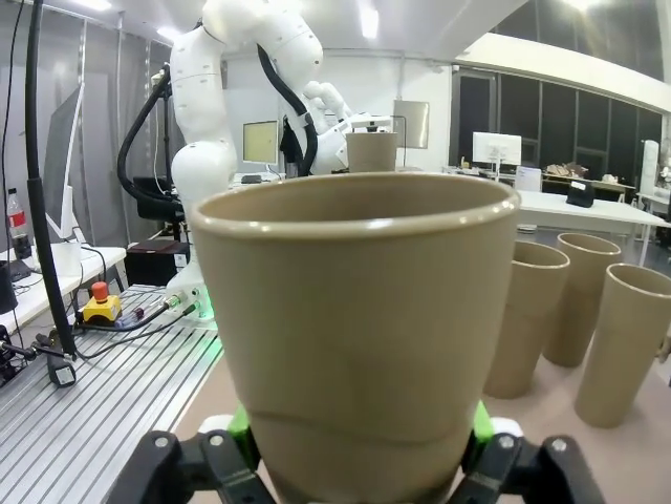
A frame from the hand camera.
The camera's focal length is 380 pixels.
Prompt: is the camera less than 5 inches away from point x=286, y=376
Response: Yes

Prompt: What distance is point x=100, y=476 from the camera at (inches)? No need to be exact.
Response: 15 inches, roughly.

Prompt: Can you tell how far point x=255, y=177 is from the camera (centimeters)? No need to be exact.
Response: Estimated at 298 centimeters.

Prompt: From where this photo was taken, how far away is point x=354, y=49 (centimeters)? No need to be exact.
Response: Around 510 centimeters.

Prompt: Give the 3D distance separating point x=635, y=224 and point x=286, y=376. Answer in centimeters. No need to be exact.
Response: My estimate is 221 centimeters.

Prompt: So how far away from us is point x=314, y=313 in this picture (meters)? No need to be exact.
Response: Point x=314, y=313 sits about 0.06 meters away.

